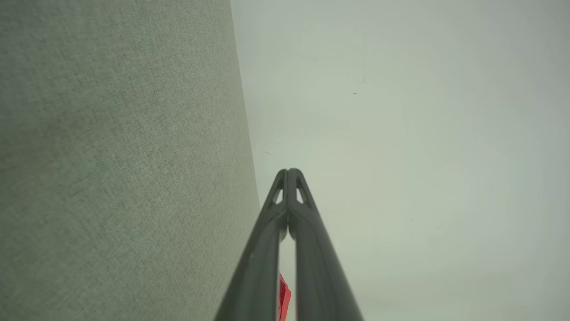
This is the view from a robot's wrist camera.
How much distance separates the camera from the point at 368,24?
41.2 cm
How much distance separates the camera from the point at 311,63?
44.7 cm
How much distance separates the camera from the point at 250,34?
44.1 cm
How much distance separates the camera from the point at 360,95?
46.8 cm
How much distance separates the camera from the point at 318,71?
45.2 cm
